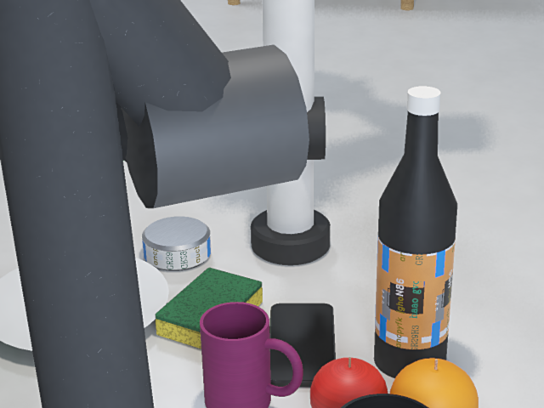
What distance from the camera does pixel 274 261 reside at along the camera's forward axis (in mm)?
1257

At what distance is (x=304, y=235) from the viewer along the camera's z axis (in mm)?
1256

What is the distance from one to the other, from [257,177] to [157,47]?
11.8 centimetres

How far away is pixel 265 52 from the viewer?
70.5cm

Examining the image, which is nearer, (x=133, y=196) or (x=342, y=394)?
(x=342, y=394)

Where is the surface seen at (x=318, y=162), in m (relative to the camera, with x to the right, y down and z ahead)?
(0.069, -0.061, 1.522)

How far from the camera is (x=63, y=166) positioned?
0.62 meters

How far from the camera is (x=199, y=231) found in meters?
1.27

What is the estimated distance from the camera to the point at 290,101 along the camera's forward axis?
68.4 cm

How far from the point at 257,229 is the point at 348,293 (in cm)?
14.8

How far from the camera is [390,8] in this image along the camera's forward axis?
221.5cm

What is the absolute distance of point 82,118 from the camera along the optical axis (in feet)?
2.01

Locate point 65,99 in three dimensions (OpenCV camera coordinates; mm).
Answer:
(-122, -61, 605)

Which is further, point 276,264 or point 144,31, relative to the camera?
point 276,264

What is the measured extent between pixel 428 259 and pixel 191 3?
141.8cm

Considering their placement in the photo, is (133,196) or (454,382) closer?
(454,382)

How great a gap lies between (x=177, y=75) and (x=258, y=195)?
78.7 centimetres
